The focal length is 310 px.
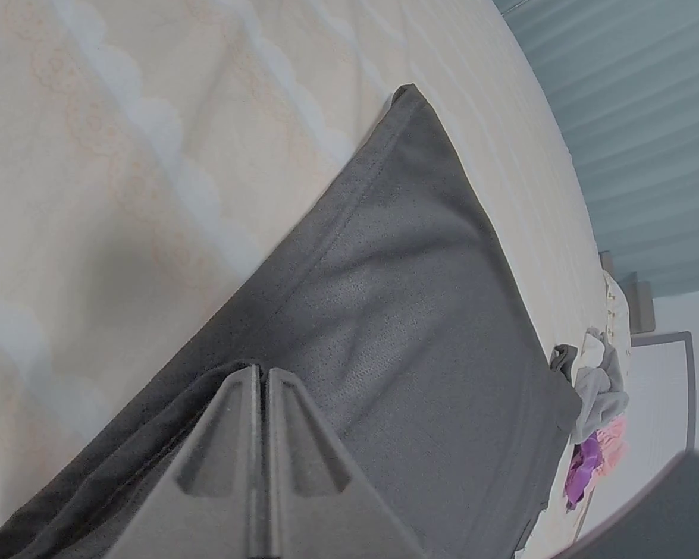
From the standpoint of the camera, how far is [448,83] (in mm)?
274

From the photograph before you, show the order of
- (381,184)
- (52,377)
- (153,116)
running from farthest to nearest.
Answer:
(381,184) > (153,116) > (52,377)

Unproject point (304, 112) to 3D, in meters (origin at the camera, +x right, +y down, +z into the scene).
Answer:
(-0.019, -0.082, 0.137)

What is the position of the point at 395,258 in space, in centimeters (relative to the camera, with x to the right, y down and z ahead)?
(2.4, -1.0, 16.5)

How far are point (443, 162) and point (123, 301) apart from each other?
206 millimetres

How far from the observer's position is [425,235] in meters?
0.19

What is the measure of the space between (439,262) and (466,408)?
4.02 inches

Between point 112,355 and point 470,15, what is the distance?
2.357 feet

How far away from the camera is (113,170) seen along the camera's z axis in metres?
0.08

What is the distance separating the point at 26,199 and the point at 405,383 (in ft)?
0.60

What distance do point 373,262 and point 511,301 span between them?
200mm

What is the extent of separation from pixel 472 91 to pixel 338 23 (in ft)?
0.74

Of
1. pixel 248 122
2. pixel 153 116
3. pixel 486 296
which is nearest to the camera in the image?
pixel 153 116

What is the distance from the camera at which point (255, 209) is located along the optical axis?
0.380 feet

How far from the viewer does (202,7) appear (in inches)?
3.88

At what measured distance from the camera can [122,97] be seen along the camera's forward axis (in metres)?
0.08

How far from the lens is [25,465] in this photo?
56 millimetres

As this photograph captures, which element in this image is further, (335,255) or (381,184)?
(381,184)

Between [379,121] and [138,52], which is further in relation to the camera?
[379,121]

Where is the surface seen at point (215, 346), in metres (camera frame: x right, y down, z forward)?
(-0.045, 0.025, 0.101)

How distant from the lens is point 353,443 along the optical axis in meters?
0.14

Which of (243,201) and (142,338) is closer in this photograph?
(142,338)

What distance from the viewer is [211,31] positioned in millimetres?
102
